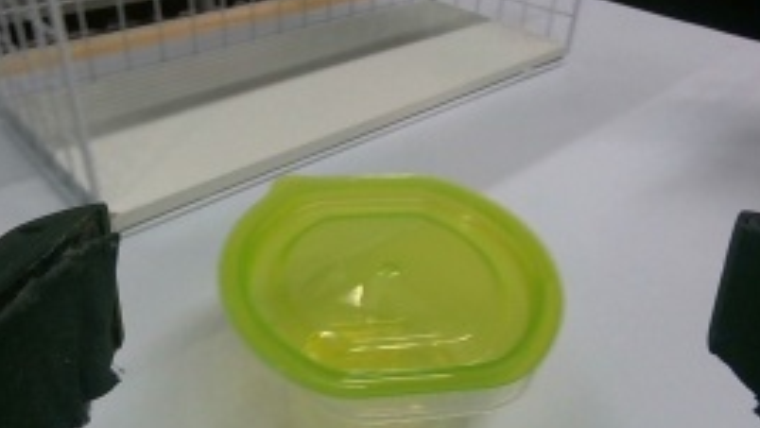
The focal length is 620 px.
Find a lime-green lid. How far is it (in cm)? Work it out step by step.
Pixel: (389, 296)
Edge pixels: (222, 286), (560, 286)
Apparent size = 560 - 222 = 338 px
Real size ~ 10.2 cm
Depth = focal length * real size / apparent size = 620 * 10.2 / 338 = 18.7 cm
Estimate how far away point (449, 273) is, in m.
0.202
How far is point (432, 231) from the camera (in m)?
0.214
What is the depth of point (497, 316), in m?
0.188
